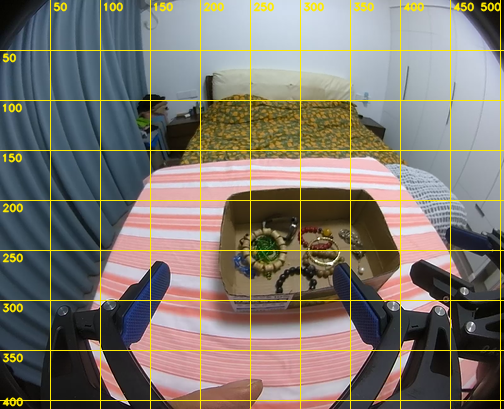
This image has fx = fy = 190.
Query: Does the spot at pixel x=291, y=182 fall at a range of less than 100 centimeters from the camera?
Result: yes
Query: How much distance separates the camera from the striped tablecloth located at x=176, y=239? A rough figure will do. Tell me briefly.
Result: About 40 centimeters.
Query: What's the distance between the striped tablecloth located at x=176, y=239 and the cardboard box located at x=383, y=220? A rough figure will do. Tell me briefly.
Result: About 42 centimeters, straight-line.
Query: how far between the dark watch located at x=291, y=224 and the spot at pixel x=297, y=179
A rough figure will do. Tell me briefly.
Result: approx 22 centimeters
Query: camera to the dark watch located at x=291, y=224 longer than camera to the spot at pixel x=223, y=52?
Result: no
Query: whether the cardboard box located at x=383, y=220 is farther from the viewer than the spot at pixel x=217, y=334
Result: yes
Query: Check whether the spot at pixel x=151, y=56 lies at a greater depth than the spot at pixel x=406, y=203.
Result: yes
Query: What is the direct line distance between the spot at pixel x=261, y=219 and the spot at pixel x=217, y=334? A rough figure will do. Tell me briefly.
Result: Around 24 centimeters, point to point.
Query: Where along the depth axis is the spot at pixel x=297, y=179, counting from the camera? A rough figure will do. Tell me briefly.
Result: Looks like 55 centimeters.
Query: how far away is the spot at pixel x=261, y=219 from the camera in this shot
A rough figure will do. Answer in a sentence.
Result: That's 41 centimeters.
